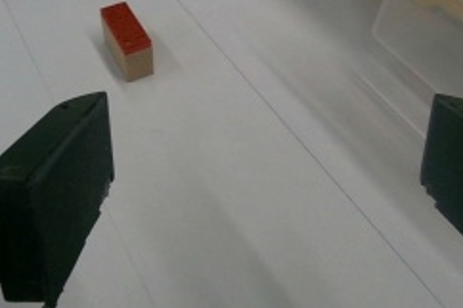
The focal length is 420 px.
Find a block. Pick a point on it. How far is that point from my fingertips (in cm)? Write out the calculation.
Where the fingertips would meet: pixel (261, 121), depth: about 11.2 cm
Block: pixel (127, 37), depth: about 20.5 cm
Ahead = object depth - fingertip depth = 20.5 - 11.2 = 9.3 cm
Right of the fingertips: about -5.9 cm
Down from the fingertips: about -3.6 cm
Distance = sqrt(ahead^2 + right^2 + down^2) = sqrt(9.3^2 + (-5.9)^2 + (-3.6)^2) = 11.6 cm
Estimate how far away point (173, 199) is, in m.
0.180
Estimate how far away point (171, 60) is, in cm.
23.0
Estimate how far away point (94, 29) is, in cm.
24.1
